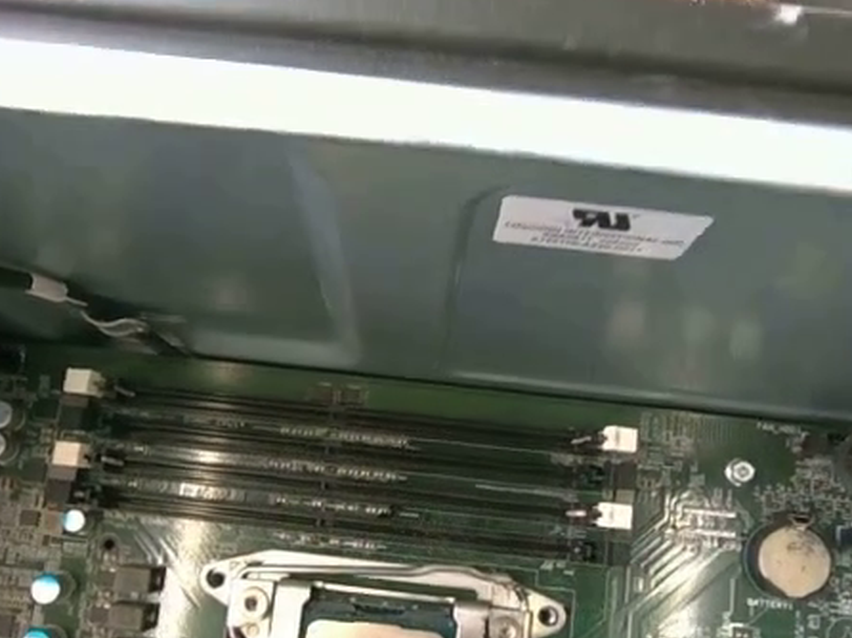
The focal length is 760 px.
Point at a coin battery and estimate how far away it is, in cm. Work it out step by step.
Position in the image: (786, 560)
Edges: (747, 560), (833, 560)
Size in pixels = 833 - 747 = 86 px
Real size ≈ 2.4 cm
Depth = focal length × real size / size in pixels = 760 × 2.4 / 86 = 21.2 cm
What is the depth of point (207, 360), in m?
0.224
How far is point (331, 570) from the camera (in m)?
0.211
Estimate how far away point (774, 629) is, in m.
0.212
